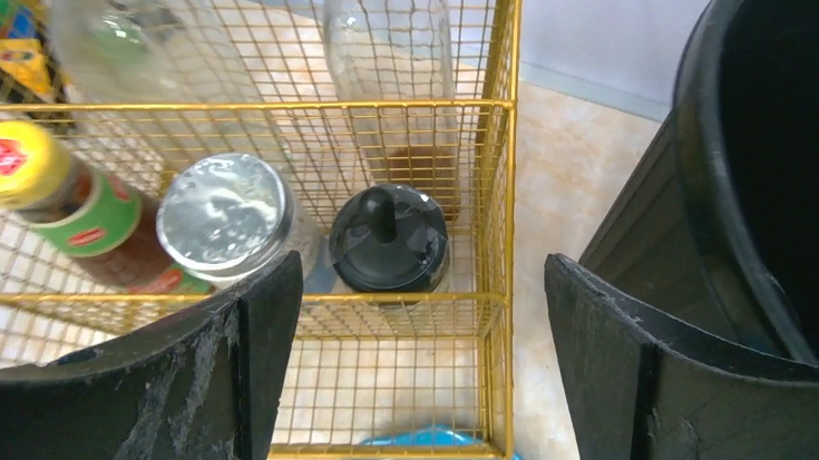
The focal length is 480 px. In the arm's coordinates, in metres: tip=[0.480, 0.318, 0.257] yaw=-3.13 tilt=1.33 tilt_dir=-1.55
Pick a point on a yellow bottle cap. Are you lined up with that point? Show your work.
Yellow bottle cap: pixel (8, 162)
Going straight down, the gripper lands at: (431, 365)
Gap right in the picture ~ -0.153 m
Gap up in the picture ~ 0.041 m
Picture right, in the arm's axes = (cos(yaw), sin(yaw)) = (cos(-3.13), sin(-3.13)) = (-1.000, -0.012)
Picture up, in the arm's axes = (-sin(yaw), cos(yaw)) = (0.012, -1.000)
Move = gap right * picture right + gap up * picture up = -0.153 * (-1.000, -0.012) + 0.041 * (0.012, -1.000) = (0.153, -0.039) m
Target = tip + move = (0.480, 0.318) + (0.153, -0.039) = (0.633, 0.279) m
Length of the move = sqrt(0.153**2 + (-0.039)**2) = 0.158 m
Lined up (within 0.02 m)? 0.158 >= 0.02, so no
